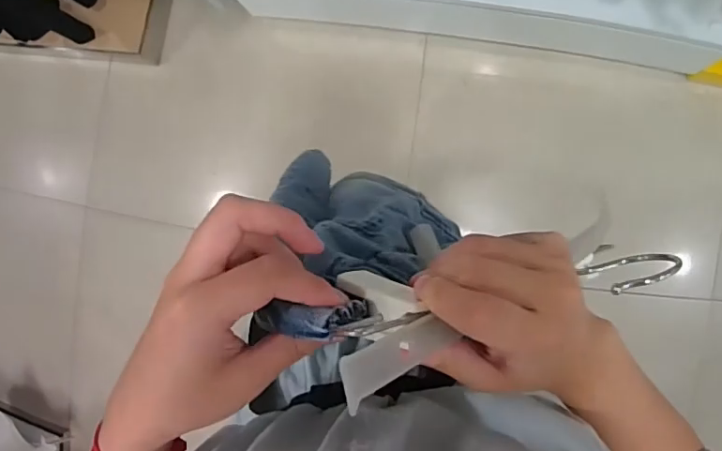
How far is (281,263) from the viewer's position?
9.29 inches

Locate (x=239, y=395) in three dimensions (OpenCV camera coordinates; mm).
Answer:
(-52, 76, 245)

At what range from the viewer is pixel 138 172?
1347 mm

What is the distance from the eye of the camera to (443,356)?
0.835 feet

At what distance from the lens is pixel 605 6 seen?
0.95 metres

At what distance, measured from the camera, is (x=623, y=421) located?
0.30m

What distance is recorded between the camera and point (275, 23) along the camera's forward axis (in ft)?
4.06

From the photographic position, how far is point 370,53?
4.037 feet

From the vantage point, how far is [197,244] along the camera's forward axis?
24.1 cm

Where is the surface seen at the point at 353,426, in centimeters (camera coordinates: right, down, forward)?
(-0.3, 10.3, 28.4)

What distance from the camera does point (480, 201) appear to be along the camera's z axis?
1.32 metres

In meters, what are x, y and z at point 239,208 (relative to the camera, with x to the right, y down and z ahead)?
(-0.052, -0.007, 0.244)
